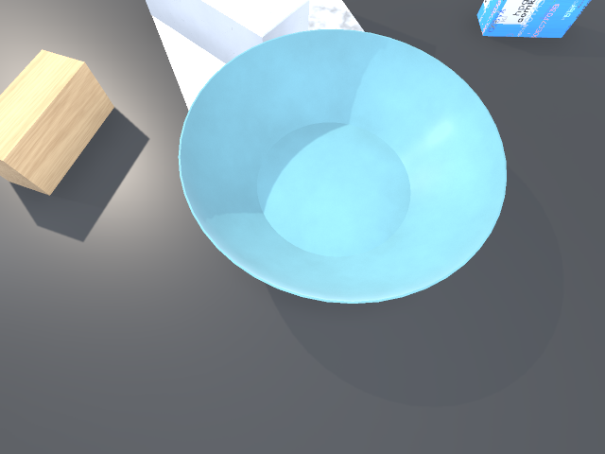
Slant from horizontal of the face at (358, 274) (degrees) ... 46
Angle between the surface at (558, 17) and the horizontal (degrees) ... 90
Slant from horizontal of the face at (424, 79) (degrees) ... 59
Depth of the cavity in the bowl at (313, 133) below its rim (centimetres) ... 7
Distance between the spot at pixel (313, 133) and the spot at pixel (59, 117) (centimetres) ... 23
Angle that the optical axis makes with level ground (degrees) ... 67
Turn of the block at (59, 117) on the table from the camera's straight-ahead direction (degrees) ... 16
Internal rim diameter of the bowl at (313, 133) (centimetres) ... 25
